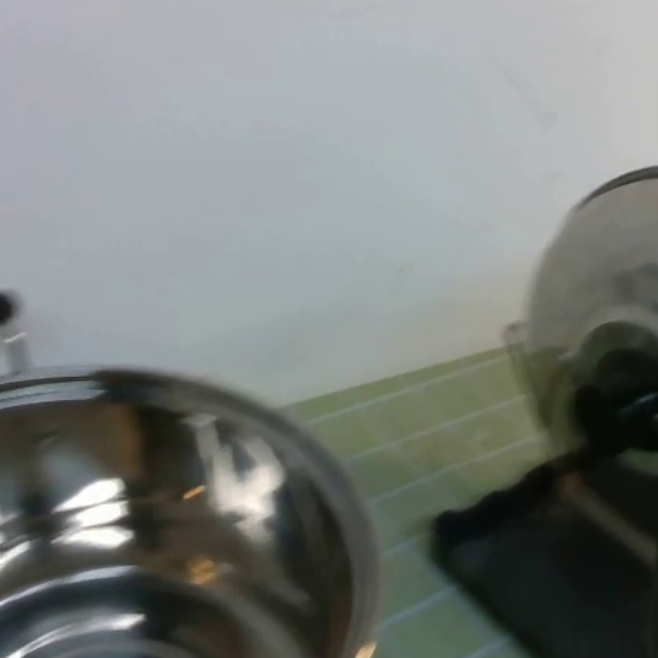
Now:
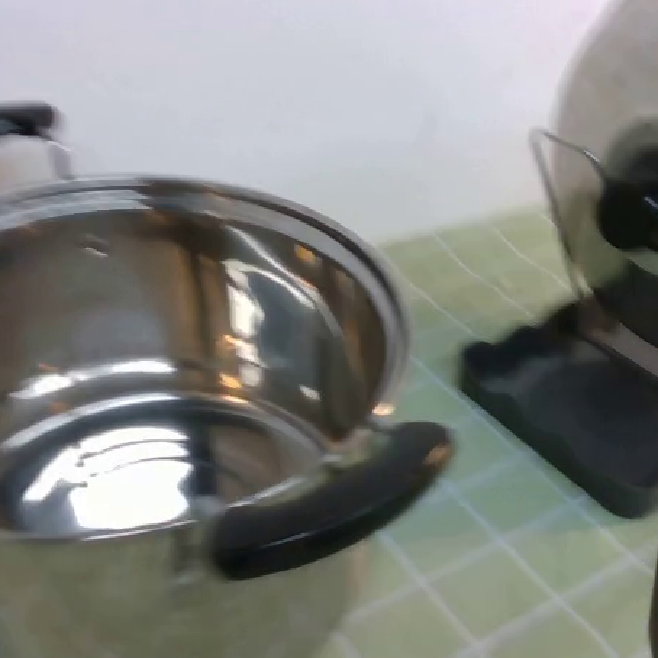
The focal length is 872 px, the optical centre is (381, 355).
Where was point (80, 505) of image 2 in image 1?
out of view
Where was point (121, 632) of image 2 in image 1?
out of view
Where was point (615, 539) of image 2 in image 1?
out of view
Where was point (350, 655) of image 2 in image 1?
out of view
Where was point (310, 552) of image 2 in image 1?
out of view
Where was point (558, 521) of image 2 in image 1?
out of view
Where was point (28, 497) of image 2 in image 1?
out of view
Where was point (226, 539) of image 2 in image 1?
out of view
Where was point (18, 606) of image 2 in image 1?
out of view
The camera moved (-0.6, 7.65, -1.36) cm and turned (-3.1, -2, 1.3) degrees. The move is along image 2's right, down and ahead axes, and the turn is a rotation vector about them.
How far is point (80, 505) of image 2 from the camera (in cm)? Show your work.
Match in image 1: out of view, so can't triangulate
Depth by eye ~ 45.5 cm
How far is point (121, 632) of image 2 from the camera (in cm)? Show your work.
Match in image 1: out of view, so can't triangulate
Depth by eye ~ 31.3 cm
